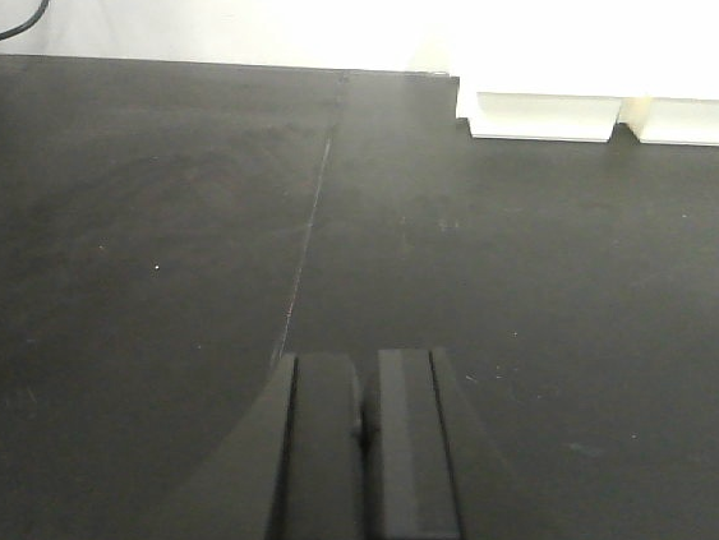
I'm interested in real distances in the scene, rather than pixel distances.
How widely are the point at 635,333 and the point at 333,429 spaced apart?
32.3 cm

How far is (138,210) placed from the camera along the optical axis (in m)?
0.474

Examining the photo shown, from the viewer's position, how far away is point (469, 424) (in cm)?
9.1

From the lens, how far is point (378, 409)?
0.095 m

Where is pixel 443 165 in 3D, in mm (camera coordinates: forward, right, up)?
(549, 74, 92)

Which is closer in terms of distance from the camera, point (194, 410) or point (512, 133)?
point (194, 410)

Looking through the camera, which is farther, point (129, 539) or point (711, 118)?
point (711, 118)

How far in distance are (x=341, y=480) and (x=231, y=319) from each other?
29.8 centimetres

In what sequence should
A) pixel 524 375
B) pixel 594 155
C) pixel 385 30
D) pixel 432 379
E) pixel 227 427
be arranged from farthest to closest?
1. pixel 385 30
2. pixel 594 155
3. pixel 524 375
4. pixel 227 427
5. pixel 432 379

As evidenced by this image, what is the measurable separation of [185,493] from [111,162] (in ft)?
1.698

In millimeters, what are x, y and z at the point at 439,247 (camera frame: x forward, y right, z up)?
(442, 57, 16)

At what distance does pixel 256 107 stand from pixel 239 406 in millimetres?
419

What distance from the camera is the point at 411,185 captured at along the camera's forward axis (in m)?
0.518

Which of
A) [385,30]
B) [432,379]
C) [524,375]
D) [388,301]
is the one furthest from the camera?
[385,30]

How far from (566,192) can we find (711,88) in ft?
0.566

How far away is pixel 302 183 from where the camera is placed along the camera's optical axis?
51.7 centimetres

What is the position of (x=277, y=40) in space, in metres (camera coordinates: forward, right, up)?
(0.763, -0.100, 0.283)

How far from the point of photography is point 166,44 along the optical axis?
77.3 centimetres

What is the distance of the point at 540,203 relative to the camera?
496 millimetres

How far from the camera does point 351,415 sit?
0.094 metres

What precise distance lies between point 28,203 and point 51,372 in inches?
7.87

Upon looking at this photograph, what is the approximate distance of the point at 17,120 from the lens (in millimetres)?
613

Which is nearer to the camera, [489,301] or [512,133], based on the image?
[489,301]
